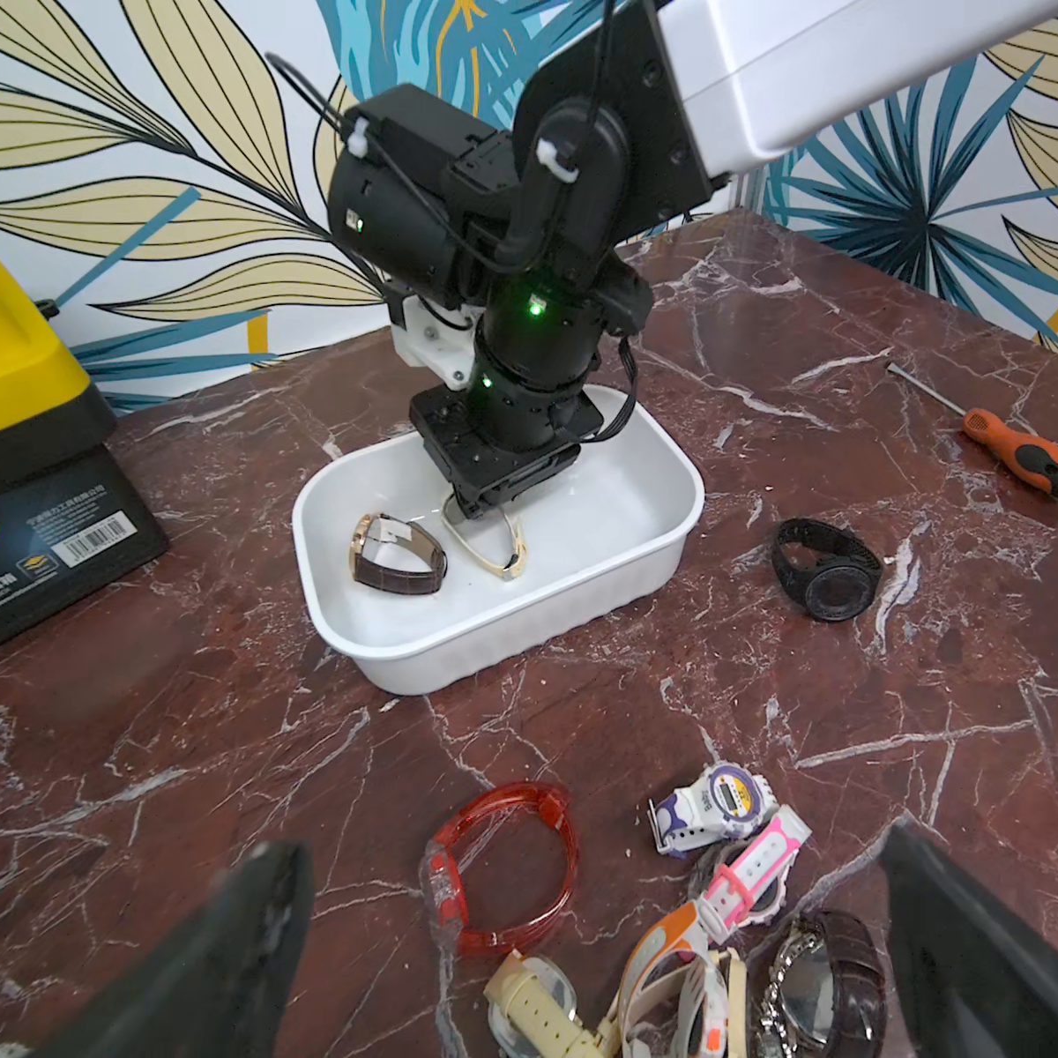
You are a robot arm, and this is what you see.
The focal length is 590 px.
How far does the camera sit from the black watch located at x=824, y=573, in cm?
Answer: Approx. 36.9 cm
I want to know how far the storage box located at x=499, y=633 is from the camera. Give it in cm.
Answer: Approx. 34.8 cm
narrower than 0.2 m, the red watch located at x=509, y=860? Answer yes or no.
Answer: Yes
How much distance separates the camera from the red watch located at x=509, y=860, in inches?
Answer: Approx. 11.9 in
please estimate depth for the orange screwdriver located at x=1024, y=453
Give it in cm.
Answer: Approx. 46.4 cm
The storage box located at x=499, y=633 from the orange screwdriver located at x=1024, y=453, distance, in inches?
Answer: Approx. 16.7 in
